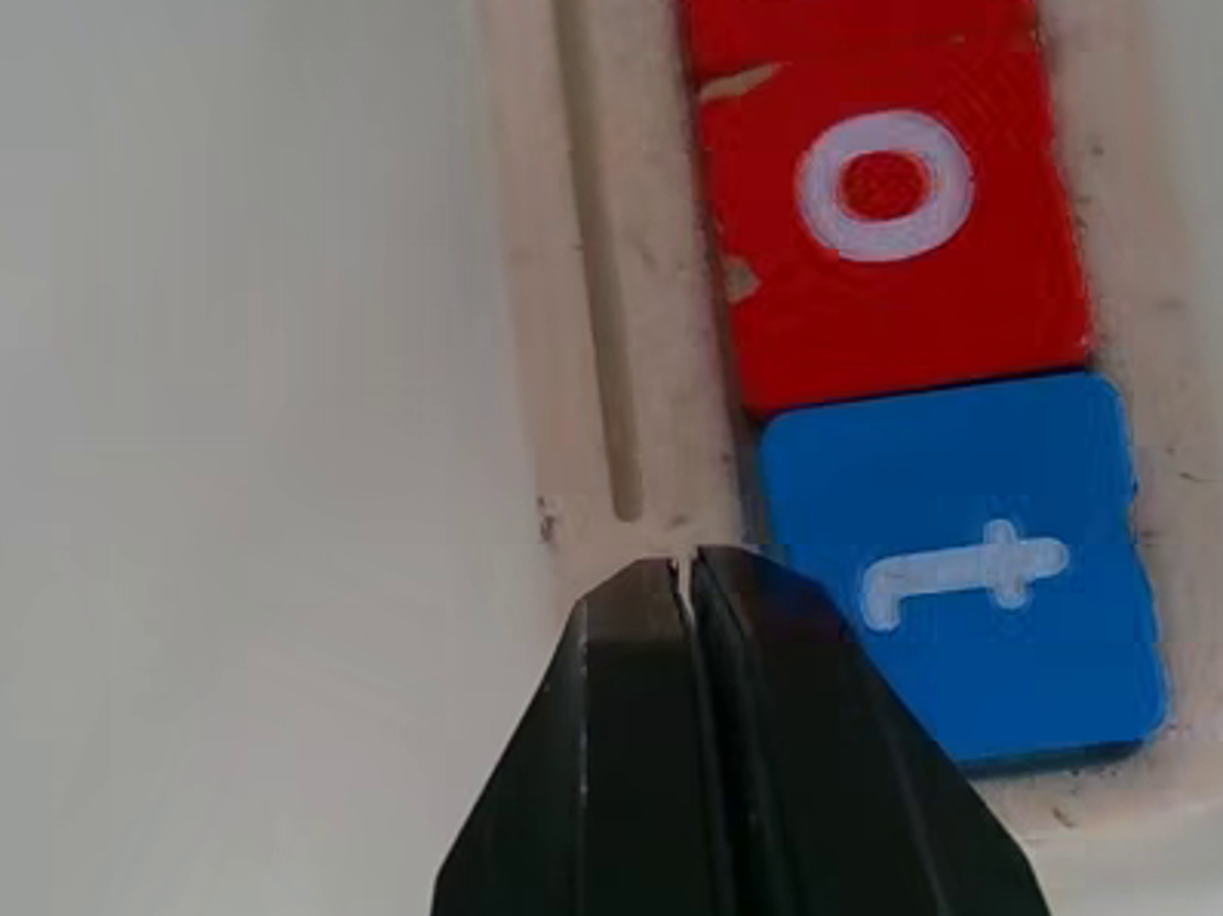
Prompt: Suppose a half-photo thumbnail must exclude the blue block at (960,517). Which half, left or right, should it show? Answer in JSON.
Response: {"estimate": "left"}

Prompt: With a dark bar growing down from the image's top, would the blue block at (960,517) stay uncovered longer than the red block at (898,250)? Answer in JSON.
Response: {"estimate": "yes"}

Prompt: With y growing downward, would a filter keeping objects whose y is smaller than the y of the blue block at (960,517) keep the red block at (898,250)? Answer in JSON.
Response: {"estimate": "yes"}

